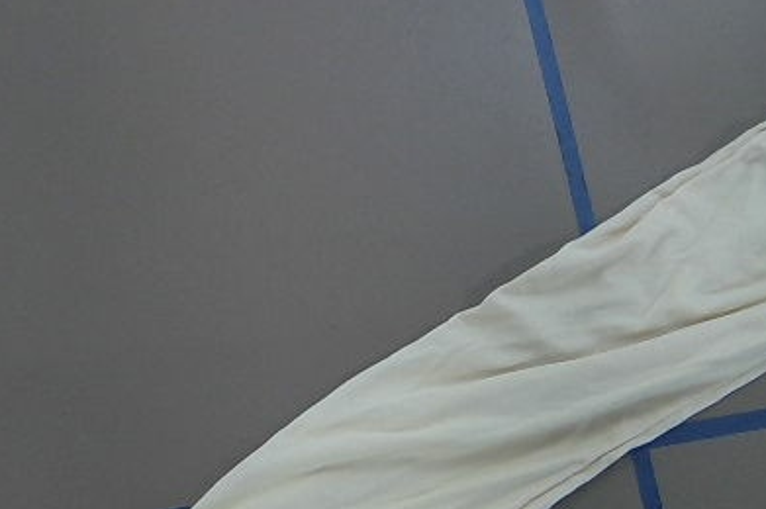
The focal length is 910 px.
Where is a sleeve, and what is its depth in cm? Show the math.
Location: (406, 476)
Edges: (530, 269), (654, 438)
Apparent span = √((654 - 530)² + (438 - 269)²) = 210 px
Real span ≈ 10.4 cm
Distance = focal length × real span / apparent span = 910 × 10.4 / 210 = 45.1 cm
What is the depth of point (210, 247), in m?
0.448
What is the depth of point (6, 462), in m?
0.411
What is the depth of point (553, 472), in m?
0.443
